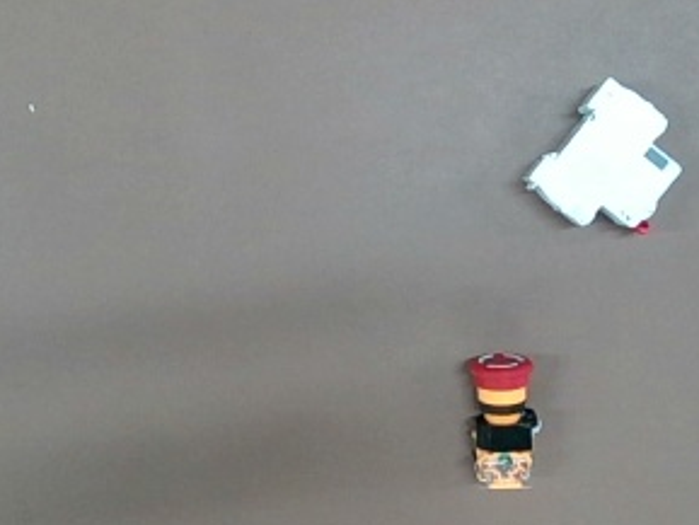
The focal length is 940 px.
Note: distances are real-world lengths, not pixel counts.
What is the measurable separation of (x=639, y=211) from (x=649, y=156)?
3.2cm

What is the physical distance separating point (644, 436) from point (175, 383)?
0.294 meters

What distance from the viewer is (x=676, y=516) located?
57.5cm

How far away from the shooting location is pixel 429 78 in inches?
22.24

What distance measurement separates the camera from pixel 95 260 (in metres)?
0.589

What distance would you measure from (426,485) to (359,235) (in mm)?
162

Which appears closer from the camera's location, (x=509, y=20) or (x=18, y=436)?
(x=509, y=20)

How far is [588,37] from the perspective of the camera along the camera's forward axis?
1.823 feet

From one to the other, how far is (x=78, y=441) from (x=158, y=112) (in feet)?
0.702

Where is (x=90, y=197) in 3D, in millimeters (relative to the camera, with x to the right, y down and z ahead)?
(-160, -40, 586)

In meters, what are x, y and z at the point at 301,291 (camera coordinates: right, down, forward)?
(-0.030, 0.018, 0.581)

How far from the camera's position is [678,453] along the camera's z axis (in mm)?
572

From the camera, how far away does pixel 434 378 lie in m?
0.579

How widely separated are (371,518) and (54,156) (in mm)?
301

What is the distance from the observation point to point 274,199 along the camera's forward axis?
1.896 feet

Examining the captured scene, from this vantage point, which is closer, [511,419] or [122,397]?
[511,419]

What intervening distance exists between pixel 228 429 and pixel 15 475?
14.2 cm

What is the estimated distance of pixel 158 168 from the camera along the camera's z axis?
58.1 cm

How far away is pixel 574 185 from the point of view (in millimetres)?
530

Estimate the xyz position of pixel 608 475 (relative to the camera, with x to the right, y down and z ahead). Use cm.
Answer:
(16.1, 13.3, 57.6)
